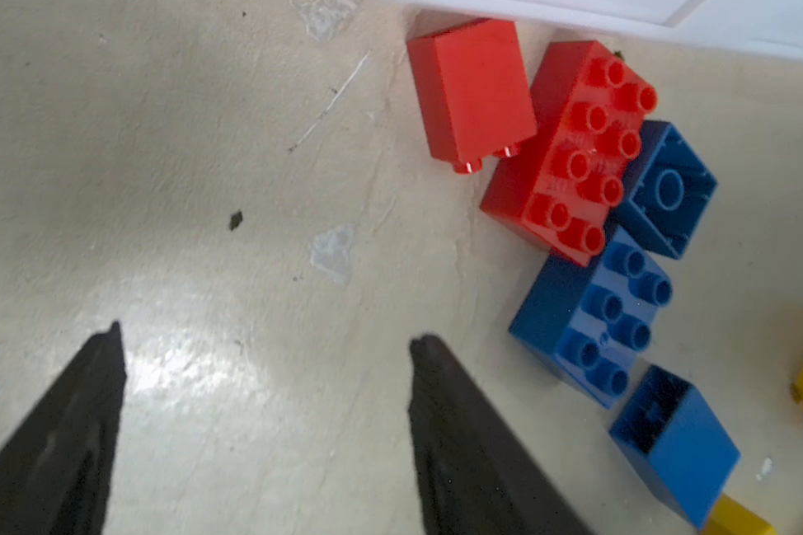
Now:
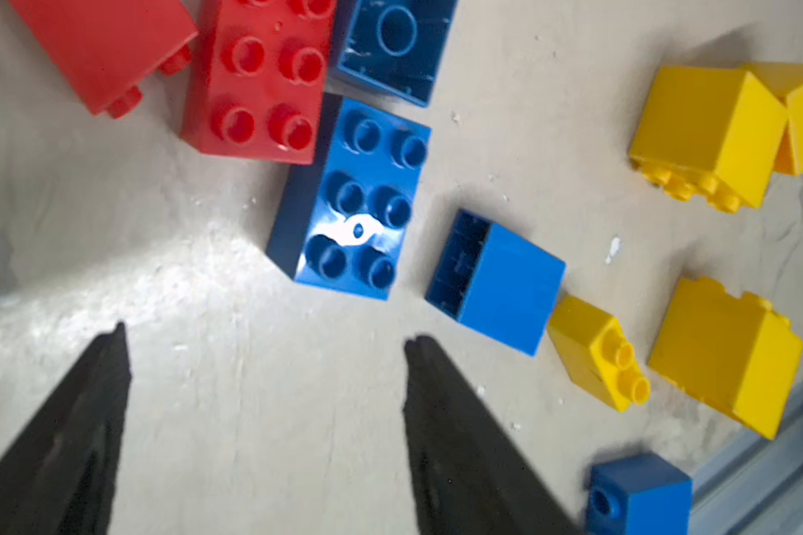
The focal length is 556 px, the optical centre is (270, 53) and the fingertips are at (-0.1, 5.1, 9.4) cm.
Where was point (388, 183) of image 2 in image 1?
[632, 311]
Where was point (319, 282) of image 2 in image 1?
[569, 367]
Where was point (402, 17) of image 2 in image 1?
[674, 181]
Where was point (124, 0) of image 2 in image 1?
[503, 93]
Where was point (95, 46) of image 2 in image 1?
[475, 118]
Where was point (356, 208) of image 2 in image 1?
[610, 319]
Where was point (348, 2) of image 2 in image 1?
[645, 154]
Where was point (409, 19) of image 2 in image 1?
[679, 184]
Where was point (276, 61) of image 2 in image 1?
[590, 178]
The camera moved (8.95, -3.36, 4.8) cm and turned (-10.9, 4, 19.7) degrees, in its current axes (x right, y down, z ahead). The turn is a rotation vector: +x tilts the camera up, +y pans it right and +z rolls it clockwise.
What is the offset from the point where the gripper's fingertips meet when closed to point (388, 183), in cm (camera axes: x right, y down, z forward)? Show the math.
Match in image 1: (632, 311)
Lens distortion: small
With the camera's turn undone = (632, 311) rotated by (10.9, -4, -19.7) degrees = (607, 70)
Disparity in x = 607 − 388 = 219 px
Pixels from centre = 607 − 270 = 337 px
Depth = (focal length × move right − pixels from centre × move ahead) ÷ disparity = (556 × 8.95 − 337 × 4.8) ÷ 219 = (4976.2 − 1617.6) ÷ 219 = 3358.6 ÷ 219 = 15.3 cm
Right of the camera ≈ 3.2 cm
Down from the camera ≈ 3.3 cm
From the fingertips = (right, down, depth) − fingertips = (3.2, 3.3, 15.3) − (-0.1, 5.1, 9.4) = (3.3, -1.8, 5.9) cm
Between the fingers? no
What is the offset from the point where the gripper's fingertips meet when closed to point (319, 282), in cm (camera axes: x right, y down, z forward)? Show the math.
Match in image 1: (569, 367)
Lens distortion: small
With the camera's turn undone = (569, 367) rotated by (10.9, -4, -19.7) degrees = (566, 136)
Disparity in x = 566 − 319 = 247 px
Pixels from centre = 566 − 270 = 296 px
Depth = (focal length × move right − pixels from centre × move ahead) ÷ disparity = (556 × 8.95 − 296 × 4.8) ÷ 247 = (4976.2 − 1420.8) ÷ 247 = 3555.4 ÷ 247 = 14.4 cm
Right of the camera ≈ 1.3 cm
Down from the camera ≈ 5.5 cm
From the fingertips = (right, down, depth) − fingertips = (1.3, 5.5, 14.4) − (-0.1, 5.1, 9.4) = (1.4, 0.4, 5.0) cm
Between the fingers? no
